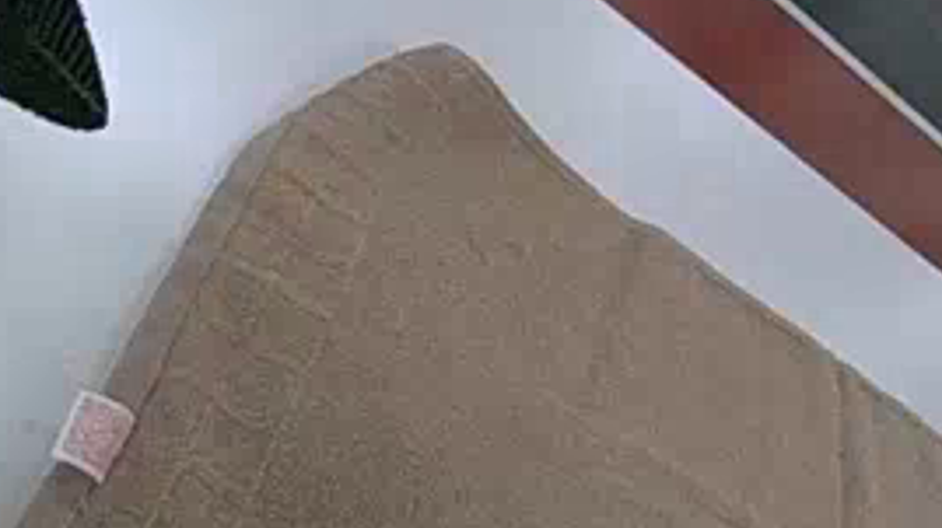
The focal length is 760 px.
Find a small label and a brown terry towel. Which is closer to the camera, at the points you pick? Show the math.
Small label: at (99, 421), depth ≈ 27.6 cm
Brown terry towel: at (513, 508), depth ≈ 34.7 cm
Depths: 27.6 < 34.7
Answer: small label
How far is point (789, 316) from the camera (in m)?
0.522
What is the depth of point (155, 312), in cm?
30.3
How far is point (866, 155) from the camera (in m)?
2.647
